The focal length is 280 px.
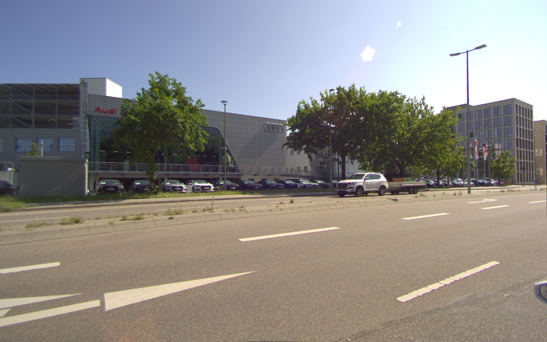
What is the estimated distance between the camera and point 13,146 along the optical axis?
63901mm

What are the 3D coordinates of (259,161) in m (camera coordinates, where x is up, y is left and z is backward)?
(1.87, 2.78, -47.28)

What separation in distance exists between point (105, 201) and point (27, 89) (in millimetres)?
75838

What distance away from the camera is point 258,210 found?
9.77 metres

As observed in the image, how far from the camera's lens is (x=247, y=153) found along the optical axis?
4598 centimetres

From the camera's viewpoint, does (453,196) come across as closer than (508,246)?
No

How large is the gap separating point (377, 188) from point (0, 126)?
83089 millimetres

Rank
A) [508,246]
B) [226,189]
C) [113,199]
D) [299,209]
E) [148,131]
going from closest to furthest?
[508,246], [299,209], [113,199], [148,131], [226,189]

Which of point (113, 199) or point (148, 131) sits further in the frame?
point (148, 131)

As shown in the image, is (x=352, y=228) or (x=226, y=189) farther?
(x=226, y=189)

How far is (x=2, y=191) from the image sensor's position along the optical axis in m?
18.7

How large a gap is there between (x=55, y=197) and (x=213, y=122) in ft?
90.1

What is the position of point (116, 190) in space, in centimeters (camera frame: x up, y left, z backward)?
(-114, 1103, -1951)

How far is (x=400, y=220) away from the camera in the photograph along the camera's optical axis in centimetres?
873

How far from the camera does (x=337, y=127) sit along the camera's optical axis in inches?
1141

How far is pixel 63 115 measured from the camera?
6558 centimetres

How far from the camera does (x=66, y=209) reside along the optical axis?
1253 cm

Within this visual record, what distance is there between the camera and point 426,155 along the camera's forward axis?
36.8 m

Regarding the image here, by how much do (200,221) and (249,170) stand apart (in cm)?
3647

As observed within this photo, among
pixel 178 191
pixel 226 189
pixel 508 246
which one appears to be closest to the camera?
pixel 508 246

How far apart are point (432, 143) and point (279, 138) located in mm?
23703

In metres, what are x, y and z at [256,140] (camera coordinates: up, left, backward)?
(5.21, 3.23, -47.04)

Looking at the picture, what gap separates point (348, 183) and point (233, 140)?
27.0m
